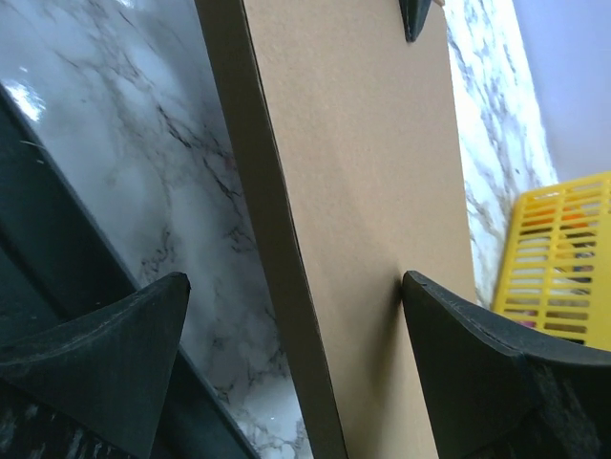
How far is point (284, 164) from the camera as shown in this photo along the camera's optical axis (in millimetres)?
105

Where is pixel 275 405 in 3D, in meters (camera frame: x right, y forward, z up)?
(-0.024, 0.270, -0.126)

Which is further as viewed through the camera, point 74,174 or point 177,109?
point 177,109

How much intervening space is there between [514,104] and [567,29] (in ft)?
0.489

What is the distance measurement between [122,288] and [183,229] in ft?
0.160

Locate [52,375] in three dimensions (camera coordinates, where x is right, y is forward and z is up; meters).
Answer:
(-0.049, 0.071, -0.028)

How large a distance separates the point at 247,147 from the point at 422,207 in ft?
0.362

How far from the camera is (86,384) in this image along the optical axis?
8.2cm

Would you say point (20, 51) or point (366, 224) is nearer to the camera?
point (366, 224)

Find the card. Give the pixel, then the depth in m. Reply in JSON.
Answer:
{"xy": [353, 191], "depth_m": 0.134}

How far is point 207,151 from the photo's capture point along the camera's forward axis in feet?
0.811

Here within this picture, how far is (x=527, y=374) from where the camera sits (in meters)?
0.064

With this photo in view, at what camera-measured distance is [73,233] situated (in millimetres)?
197

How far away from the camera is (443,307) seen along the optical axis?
104 mm

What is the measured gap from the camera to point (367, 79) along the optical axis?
0.147 meters

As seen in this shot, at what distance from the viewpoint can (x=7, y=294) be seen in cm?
17.8

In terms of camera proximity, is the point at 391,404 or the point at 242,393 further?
the point at 242,393

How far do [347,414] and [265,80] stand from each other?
0.342 feet
